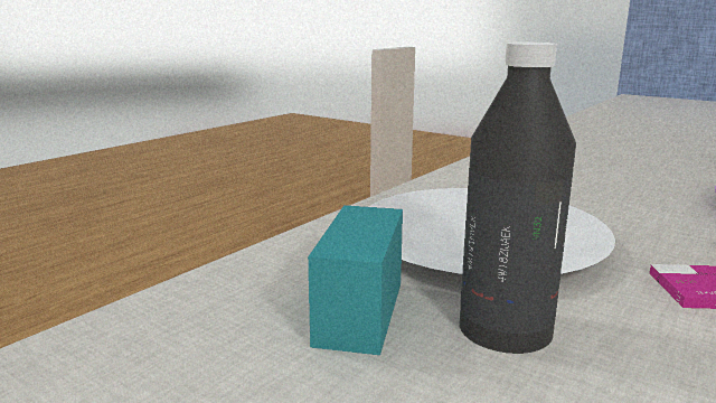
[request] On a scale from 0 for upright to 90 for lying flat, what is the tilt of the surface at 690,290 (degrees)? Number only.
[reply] 90
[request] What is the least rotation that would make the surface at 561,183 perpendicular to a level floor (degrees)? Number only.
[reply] 1
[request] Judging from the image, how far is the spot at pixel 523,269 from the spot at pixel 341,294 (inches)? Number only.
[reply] 4.6
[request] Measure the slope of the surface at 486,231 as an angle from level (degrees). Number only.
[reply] 90
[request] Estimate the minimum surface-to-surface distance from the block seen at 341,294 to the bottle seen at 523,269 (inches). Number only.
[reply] 2.0
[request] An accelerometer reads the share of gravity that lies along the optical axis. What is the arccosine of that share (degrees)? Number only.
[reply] 72
